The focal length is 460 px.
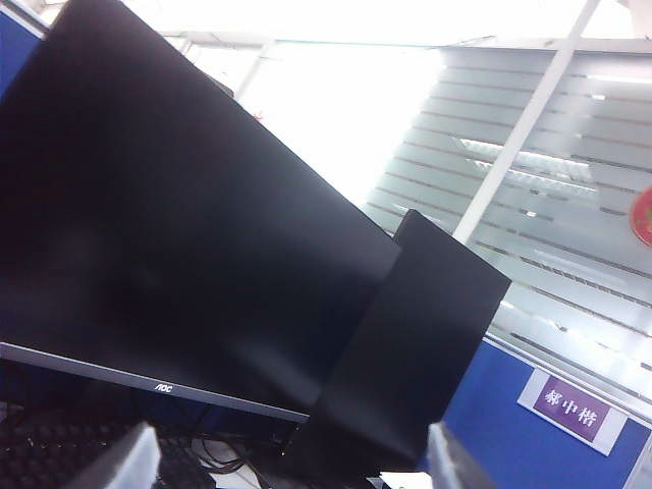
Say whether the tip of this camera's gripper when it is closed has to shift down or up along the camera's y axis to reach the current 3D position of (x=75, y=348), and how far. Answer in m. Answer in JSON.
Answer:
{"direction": "down", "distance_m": 0.075}

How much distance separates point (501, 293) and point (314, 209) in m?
0.561

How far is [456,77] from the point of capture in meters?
1.598

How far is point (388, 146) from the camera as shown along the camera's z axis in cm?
165.7

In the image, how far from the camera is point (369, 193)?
160.5 cm

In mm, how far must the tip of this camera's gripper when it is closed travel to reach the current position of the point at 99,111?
463

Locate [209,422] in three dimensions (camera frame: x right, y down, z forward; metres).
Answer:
(-0.223, 0.315, 0.828)

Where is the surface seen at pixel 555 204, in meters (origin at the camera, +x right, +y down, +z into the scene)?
(0.552, -0.104, 1.161)

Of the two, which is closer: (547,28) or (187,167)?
(187,167)

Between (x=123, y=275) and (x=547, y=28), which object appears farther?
(x=547, y=28)

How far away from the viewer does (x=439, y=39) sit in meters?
1.750

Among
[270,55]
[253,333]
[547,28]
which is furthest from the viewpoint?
[270,55]

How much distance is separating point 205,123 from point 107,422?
1.375 feet

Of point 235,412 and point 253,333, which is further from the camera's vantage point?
point 235,412

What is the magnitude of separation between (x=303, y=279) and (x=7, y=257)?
0.363 meters

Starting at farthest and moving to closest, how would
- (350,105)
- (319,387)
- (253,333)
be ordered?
(350,105), (319,387), (253,333)

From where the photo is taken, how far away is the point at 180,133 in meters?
0.519

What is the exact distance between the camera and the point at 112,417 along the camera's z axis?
655 millimetres

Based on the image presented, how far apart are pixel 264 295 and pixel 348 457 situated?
0.403m

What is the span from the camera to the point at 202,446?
808mm

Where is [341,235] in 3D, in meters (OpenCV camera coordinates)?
(0.011, -0.015, 0.716)

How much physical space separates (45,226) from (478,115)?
1.320 metres

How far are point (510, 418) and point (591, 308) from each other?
29.6 cm

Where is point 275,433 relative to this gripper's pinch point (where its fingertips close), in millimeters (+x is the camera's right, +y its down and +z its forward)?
(-104, 324, 799)

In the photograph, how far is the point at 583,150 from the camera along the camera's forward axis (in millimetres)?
1187

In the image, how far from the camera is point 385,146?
1668mm

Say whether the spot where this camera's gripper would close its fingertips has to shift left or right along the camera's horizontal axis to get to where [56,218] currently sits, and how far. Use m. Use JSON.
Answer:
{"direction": "left", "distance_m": 0.267}
